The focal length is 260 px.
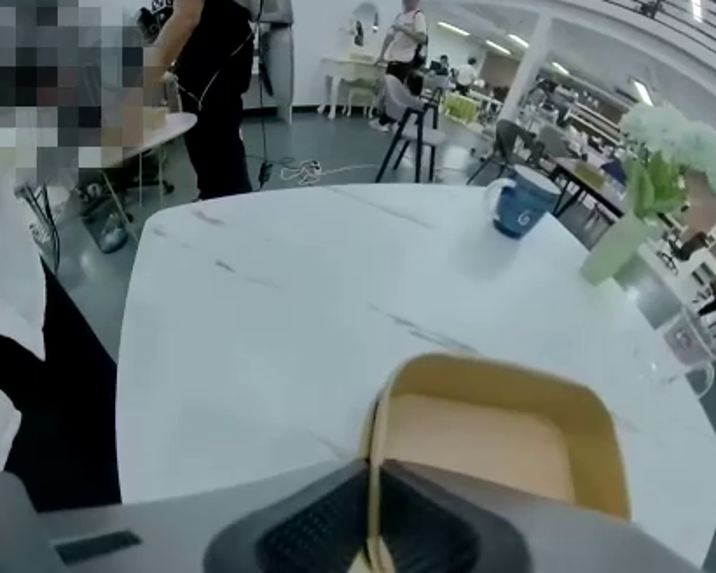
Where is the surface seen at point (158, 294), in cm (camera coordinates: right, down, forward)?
(-19.2, 0.2, 22.5)

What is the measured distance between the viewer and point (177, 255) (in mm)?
260

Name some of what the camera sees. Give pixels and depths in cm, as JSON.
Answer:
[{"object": "container", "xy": [507, 442], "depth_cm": 13.7}, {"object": "blue cup", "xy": [524, 205], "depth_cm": 32.1}]

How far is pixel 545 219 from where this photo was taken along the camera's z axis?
449mm

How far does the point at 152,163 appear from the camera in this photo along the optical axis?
178.6cm

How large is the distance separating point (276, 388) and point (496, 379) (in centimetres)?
15.2

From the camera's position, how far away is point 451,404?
0.146 metres

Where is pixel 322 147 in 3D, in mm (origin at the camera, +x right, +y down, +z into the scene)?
(-352, -1341, 2456)

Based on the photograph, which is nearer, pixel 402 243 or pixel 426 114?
pixel 402 243

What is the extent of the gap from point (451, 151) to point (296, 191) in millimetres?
3340

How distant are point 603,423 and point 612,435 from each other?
0.036ft

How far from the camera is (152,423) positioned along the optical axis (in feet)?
0.490

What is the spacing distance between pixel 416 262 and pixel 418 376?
17.4cm

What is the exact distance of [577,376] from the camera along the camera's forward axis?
0.708ft

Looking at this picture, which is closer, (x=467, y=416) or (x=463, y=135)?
(x=467, y=416)

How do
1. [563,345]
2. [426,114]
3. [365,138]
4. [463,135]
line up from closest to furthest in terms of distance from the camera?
[563,345]
[426,114]
[365,138]
[463,135]

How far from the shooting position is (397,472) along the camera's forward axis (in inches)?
3.41

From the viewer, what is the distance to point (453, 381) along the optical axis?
14.2 cm
